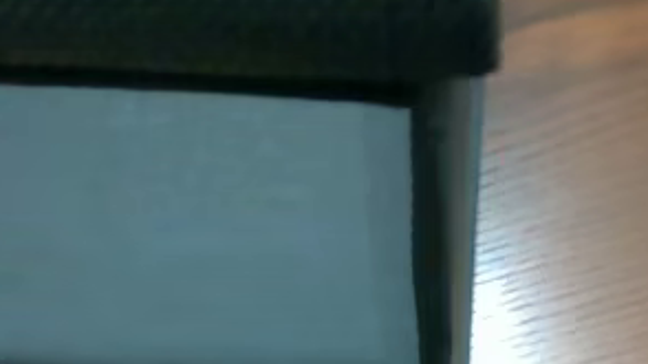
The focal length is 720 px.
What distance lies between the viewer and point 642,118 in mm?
206

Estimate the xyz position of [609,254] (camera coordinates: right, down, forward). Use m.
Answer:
(0.096, 0.024, 0.229)

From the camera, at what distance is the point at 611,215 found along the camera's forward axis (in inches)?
8.74

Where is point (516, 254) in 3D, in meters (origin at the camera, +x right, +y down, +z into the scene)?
(0.064, 0.024, 0.232)

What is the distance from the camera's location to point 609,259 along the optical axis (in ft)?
0.754

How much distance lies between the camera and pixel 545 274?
23.5cm

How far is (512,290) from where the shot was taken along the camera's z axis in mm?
238

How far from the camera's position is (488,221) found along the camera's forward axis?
22.6cm

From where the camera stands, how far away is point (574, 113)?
20.7cm

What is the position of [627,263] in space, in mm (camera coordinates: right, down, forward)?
(102, 28, 230)

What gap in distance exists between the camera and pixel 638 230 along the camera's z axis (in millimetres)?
224

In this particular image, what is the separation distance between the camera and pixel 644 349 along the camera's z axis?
9.70 inches
